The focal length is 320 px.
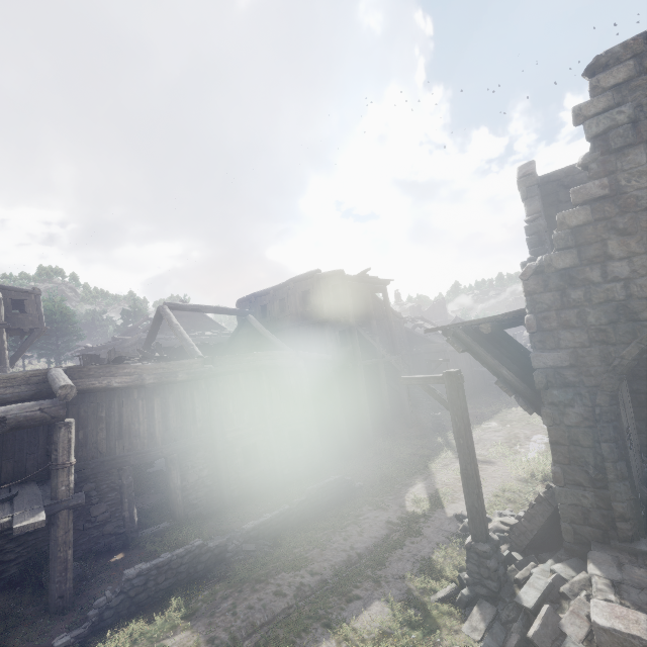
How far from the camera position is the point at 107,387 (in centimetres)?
1048

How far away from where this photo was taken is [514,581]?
21.6 feet

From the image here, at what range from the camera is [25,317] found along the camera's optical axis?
76.4ft

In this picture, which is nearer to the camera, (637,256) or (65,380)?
(637,256)

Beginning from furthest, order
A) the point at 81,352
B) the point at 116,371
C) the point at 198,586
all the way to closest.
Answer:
1. the point at 81,352
2. the point at 116,371
3. the point at 198,586

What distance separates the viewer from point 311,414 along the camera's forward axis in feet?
52.3

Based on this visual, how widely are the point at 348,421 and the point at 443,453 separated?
673 cm

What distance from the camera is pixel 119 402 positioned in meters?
10.7

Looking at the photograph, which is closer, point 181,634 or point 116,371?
point 181,634

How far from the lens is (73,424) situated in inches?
320

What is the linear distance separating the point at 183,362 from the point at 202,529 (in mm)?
5752

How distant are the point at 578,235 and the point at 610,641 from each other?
22.7 feet

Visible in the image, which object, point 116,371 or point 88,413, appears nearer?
point 88,413

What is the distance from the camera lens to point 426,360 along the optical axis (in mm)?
21453

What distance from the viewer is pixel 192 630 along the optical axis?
636cm

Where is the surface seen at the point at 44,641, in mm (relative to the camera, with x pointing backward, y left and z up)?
(-6430, 5536, -6319)

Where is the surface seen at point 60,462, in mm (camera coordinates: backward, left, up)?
(-7742, 6303, -3327)

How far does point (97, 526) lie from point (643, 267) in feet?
49.6

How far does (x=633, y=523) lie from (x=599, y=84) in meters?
8.74

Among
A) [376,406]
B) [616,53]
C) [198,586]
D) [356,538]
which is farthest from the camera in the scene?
[376,406]

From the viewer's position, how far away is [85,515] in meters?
9.59

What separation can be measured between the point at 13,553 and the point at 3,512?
2494mm

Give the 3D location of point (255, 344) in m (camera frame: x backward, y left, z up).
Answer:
(-18.77, 3.96, -1.20)
